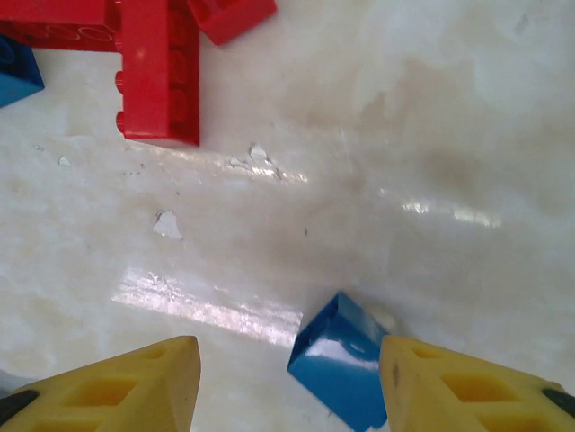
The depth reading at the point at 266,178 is 16cm.
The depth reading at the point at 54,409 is 6cm.
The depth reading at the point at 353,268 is 16cm.
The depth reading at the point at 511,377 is 7cm.
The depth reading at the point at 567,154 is 14cm.
